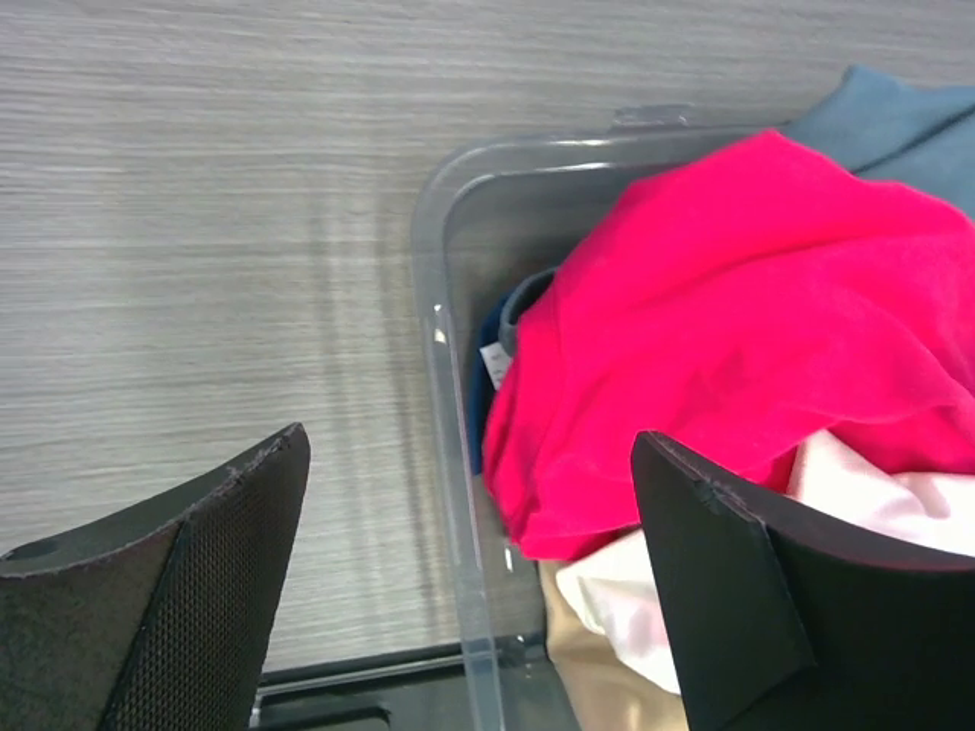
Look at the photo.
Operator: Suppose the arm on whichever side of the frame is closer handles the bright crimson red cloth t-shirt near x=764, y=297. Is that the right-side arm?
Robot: yes
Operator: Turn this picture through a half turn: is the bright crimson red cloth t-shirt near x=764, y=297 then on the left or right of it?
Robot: left
